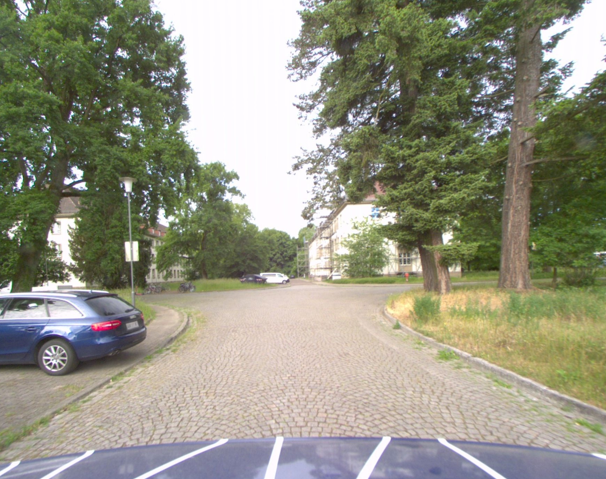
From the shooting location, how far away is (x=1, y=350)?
4.84 meters

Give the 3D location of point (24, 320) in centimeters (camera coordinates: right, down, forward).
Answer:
(-517, 148, 538)

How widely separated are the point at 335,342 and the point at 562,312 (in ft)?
18.0

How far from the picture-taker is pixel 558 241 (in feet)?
41.9

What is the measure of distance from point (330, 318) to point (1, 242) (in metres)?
18.3

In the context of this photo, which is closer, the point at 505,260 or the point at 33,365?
the point at 33,365

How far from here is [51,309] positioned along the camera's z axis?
16.9ft

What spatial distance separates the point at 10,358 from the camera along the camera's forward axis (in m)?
4.78

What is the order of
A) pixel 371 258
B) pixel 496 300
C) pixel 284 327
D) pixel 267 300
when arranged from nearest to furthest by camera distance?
pixel 284 327 → pixel 496 300 → pixel 267 300 → pixel 371 258

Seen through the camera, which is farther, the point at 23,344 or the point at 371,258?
the point at 371,258

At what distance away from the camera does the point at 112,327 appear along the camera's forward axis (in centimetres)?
528

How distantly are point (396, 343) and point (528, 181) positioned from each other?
365 inches

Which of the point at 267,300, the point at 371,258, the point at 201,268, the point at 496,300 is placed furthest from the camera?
the point at 201,268

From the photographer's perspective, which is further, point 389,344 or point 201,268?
point 201,268

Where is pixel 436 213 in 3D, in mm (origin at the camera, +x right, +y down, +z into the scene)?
(4788, -874, 12062)

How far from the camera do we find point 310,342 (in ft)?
25.0

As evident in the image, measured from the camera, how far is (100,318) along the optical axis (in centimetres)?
541

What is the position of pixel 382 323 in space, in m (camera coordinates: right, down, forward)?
(2.63, 2.82, 10.51)

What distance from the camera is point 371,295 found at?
21.7 metres

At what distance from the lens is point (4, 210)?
55.3 feet

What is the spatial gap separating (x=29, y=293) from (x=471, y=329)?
82.0 feet

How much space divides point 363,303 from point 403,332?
868cm

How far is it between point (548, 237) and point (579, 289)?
8.67 feet
